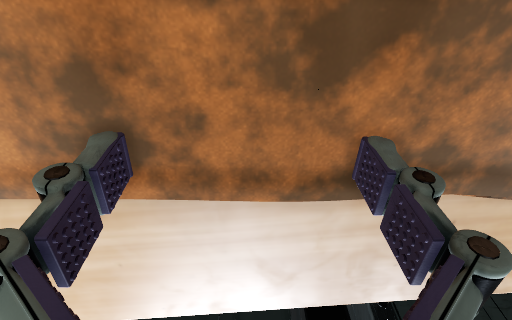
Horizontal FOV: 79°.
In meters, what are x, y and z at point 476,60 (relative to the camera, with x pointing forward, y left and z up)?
(0.138, -0.098, 0.044)

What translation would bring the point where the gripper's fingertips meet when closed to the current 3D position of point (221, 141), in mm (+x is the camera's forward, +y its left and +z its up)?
(16, 12, 8)

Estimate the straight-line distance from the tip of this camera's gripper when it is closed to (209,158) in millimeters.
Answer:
29

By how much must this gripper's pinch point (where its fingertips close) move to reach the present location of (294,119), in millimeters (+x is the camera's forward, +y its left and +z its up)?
(11, -24, 18)

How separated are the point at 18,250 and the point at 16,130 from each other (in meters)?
0.096

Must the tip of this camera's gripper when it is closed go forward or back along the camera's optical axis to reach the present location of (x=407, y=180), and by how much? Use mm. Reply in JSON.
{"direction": "back", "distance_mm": 30}

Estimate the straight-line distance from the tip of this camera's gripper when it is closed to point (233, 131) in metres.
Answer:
0.019

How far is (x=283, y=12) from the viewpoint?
4.88 inches

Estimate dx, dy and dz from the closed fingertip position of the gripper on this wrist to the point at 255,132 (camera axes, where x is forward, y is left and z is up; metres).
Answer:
(0.014, -0.005, 0.012)

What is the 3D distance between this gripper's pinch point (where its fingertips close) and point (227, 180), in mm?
33

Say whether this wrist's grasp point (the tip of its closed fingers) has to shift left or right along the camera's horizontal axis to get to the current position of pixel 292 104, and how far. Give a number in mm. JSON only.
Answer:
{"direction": "right", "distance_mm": 22}

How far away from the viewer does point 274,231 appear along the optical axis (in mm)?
207

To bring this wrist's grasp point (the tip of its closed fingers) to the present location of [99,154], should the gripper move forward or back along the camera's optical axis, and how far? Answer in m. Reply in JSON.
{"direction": "back", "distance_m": 0.023}

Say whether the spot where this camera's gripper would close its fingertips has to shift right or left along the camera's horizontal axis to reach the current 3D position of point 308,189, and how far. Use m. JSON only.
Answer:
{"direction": "right", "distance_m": 0.034}

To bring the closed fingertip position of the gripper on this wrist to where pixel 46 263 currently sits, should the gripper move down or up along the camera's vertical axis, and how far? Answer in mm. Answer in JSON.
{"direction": "down", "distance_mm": 31}

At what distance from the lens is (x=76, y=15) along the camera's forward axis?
122mm

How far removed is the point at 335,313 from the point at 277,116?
60.9cm

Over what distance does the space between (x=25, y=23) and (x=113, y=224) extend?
12.1 centimetres

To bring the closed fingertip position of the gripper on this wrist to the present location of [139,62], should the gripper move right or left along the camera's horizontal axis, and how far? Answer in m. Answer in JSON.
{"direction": "left", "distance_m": 0.045}

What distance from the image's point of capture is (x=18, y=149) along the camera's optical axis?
15.4cm
